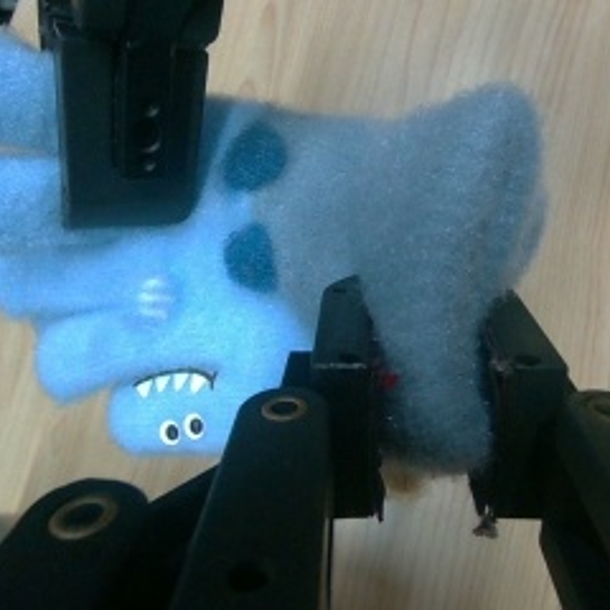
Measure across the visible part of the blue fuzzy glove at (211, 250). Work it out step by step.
True size ≈ 6.9 cm
Endpoints: (187, 451), (229, 101)
Apparent size = sqrt((229 - 187)^2 + (451 - 101)^2) = 353 px
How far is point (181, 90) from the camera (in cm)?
9.2
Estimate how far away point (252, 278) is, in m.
0.101
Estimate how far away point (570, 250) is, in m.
0.222
